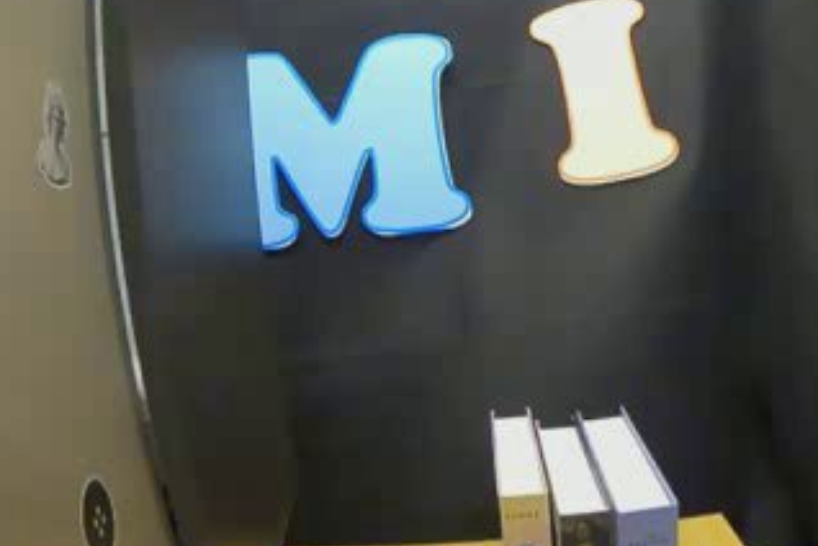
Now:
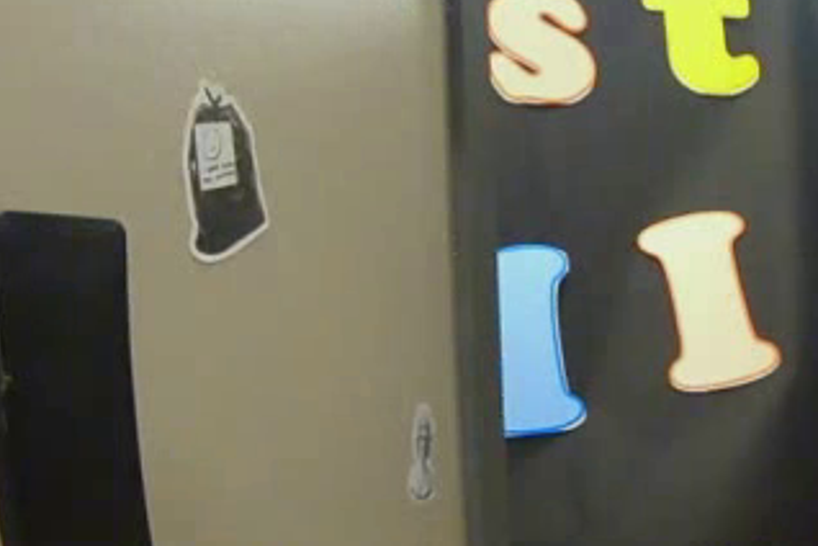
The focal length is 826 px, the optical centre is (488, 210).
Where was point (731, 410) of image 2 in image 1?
[627, 205]
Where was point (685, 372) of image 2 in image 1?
[575, 164]
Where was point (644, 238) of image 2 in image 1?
[535, 26]
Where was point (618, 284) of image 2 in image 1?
[505, 74]
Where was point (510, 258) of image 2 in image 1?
[387, 49]
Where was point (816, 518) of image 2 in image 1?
[724, 326]
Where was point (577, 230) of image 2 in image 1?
[461, 19]
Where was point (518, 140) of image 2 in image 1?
out of view
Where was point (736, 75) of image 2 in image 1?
out of view
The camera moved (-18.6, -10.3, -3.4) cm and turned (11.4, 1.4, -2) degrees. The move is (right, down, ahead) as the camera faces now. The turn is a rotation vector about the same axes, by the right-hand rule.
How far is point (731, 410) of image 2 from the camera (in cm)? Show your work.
Match in image 1: (627, 205)
Lens distortion: too large to triangulate
Depth by eye ≈ 109.5 cm
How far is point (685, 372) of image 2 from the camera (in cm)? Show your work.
Match in image 1: (575, 164)
Lens distortion: too large to triangulate
Depth by eye ≈ 111.4 cm
